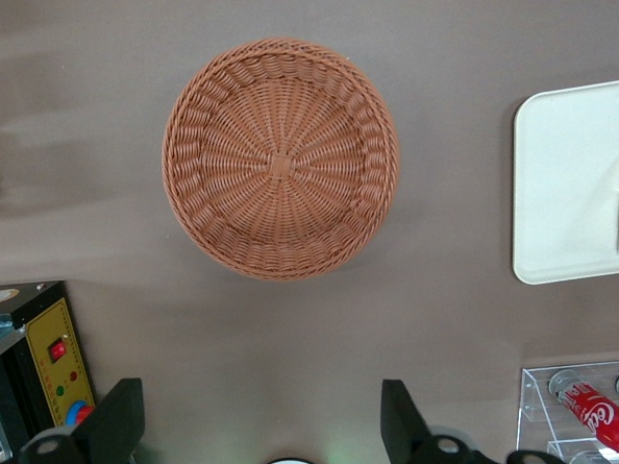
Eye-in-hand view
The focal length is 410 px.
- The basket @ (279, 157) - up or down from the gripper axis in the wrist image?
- Up
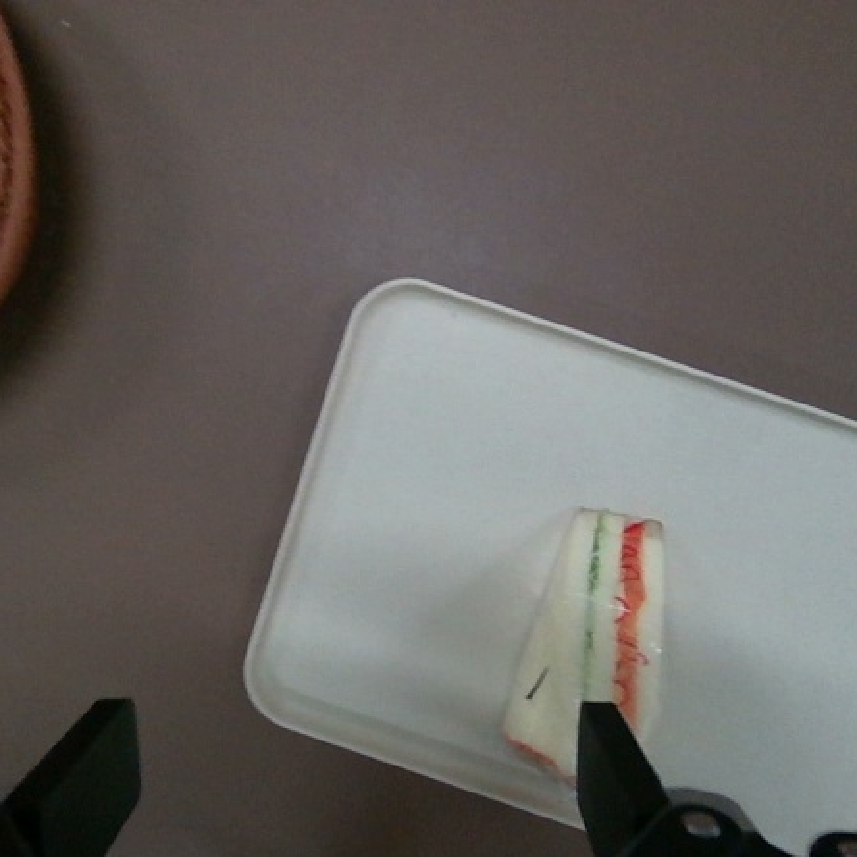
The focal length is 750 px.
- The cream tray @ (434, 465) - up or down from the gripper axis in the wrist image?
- Up
